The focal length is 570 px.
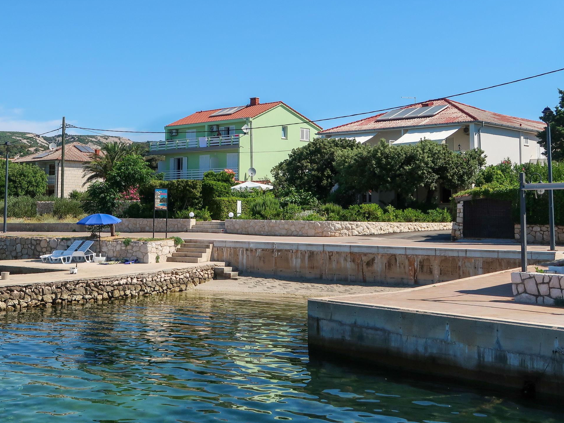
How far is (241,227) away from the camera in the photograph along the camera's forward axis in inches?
1261

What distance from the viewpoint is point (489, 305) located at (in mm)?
11049

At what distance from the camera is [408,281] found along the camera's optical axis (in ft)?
69.9

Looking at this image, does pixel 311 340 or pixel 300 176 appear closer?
pixel 311 340

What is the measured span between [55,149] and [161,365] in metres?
59.9

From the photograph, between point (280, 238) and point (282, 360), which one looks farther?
point (280, 238)

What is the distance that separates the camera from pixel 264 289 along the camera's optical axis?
2181cm

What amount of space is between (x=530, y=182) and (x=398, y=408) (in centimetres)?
1789

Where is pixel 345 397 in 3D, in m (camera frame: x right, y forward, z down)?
(1.00, 9.02, 2.93)

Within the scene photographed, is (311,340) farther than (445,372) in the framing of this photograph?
Yes

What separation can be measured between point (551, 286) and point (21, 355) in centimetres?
1053

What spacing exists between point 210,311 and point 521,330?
10114 mm

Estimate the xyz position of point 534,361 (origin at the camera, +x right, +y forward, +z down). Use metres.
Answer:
(3.87, 8.73, 2.31)

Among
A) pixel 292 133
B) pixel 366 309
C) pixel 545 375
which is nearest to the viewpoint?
pixel 545 375

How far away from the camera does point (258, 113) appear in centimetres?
5344

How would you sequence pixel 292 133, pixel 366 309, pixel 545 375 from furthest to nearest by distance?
1. pixel 292 133
2. pixel 366 309
3. pixel 545 375

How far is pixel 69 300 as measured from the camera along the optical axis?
18763mm

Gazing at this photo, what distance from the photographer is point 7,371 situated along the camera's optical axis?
33.2 ft

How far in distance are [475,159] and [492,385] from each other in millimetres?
27510

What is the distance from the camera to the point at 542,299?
11.3 m

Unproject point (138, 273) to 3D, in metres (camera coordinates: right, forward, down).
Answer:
(-5.27, 21.13, 2.30)

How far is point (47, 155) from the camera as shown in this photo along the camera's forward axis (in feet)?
212

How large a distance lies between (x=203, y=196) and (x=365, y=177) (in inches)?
402
